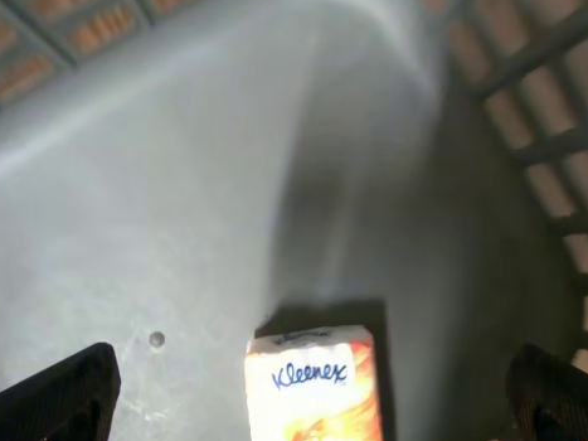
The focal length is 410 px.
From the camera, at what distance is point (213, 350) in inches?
7.17

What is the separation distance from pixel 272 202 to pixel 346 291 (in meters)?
0.052

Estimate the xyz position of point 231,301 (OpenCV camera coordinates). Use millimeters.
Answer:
(-28, 36, 183)

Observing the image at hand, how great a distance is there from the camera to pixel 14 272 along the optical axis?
0.181m

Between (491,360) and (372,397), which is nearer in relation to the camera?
(372,397)

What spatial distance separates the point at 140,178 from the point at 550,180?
0.587ft

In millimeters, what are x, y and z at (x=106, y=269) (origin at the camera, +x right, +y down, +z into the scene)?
(-82, 21, 182)

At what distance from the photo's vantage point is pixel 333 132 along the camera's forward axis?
187 millimetres

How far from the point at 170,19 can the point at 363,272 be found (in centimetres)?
13.7

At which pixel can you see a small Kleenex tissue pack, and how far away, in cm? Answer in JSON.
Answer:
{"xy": [315, 381], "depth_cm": 15.6}

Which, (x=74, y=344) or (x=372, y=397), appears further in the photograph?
(x=74, y=344)

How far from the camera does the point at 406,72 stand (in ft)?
0.621

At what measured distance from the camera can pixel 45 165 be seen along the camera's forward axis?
0.598 feet

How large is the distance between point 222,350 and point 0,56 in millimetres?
140

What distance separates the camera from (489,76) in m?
0.171

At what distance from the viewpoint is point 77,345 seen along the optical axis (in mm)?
181

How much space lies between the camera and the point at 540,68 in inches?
5.80
